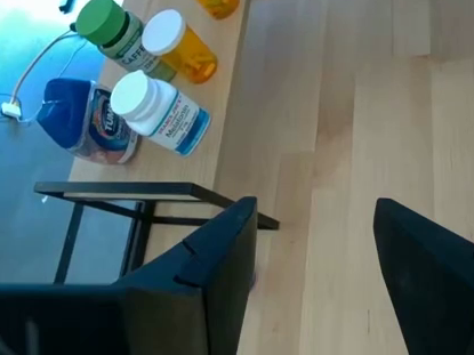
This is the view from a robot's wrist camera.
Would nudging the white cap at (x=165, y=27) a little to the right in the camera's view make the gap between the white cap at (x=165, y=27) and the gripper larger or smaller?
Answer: smaller
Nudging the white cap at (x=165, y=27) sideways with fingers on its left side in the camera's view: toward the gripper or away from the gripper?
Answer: toward the gripper
